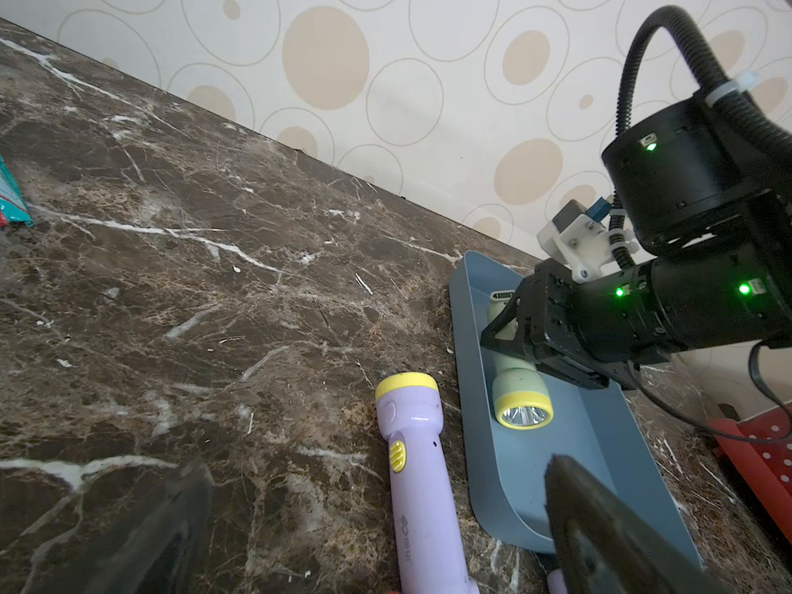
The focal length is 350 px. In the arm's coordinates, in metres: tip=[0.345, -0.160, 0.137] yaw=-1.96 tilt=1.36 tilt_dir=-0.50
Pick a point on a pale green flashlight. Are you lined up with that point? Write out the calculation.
Pale green flashlight: pixel (518, 393)
Where the gripper would land if lowered vertically: (250, 584)
Gap right in the image: about 0.175 m
Gap up in the image: about 0.124 m
Image right, in the arm's axes = (cos(yaw), sin(yaw)) = (cos(-1.96), sin(-1.96)) = (-0.379, -0.925)
Image up, in the arm's axes = (-sin(yaw), cos(yaw)) = (0.925, -0.379)
Move = gap right * image right + gap up * image up = 0.175 * (-0.379, -0.925) + 0.124 * (0.925, -0.379) = (0.048, -0.209) m
Goal = tip + move = (0.345, -0.160) + (0.048, -0.209) = (0.393, -0.369) m
Distance to move = sqrt(0.048^2 + (-0.209)^2) = 0.214 m
Lined up (within 0.02 m)? 0.214 >= 0.02, so no
